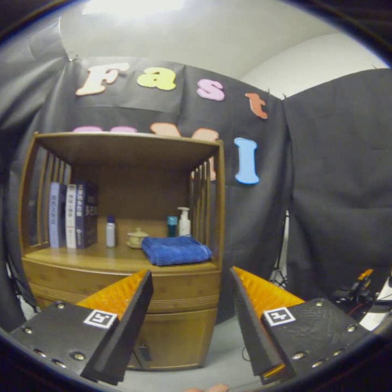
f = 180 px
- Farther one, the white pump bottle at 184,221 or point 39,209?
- The white pump bottle at 184,221
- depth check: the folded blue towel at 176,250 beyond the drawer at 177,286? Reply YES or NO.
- YES
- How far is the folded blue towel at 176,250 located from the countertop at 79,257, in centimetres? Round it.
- 29 cm
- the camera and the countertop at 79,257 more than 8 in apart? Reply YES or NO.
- YES
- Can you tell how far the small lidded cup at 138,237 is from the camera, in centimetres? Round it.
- 59 cm
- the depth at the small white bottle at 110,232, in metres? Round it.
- 0.59 m
